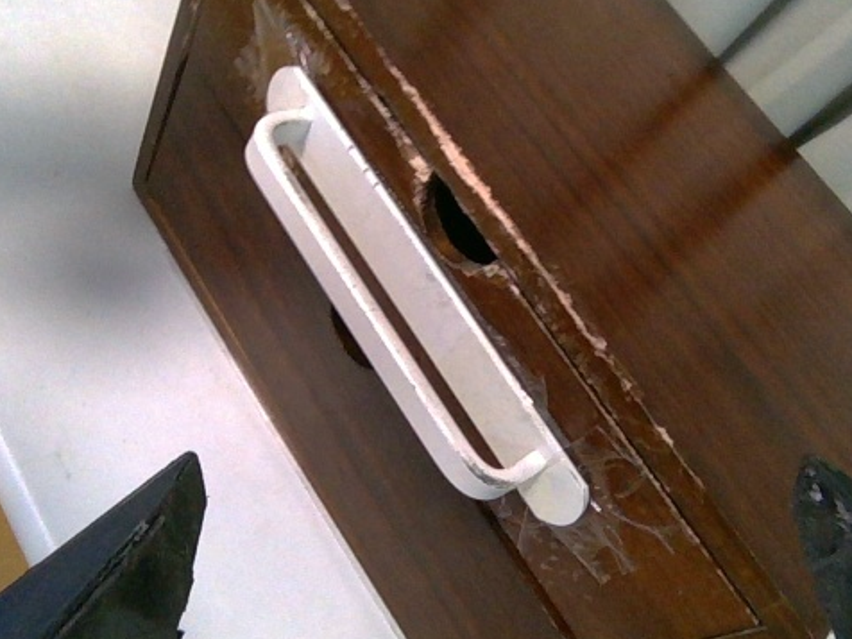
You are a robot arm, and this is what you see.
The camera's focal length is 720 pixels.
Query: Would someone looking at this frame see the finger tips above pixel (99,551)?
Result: yes
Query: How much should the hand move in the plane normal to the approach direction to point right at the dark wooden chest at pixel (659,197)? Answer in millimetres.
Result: right 91, down 40
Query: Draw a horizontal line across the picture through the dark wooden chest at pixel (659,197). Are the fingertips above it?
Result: no
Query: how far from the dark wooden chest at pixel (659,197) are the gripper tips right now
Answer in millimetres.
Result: 235
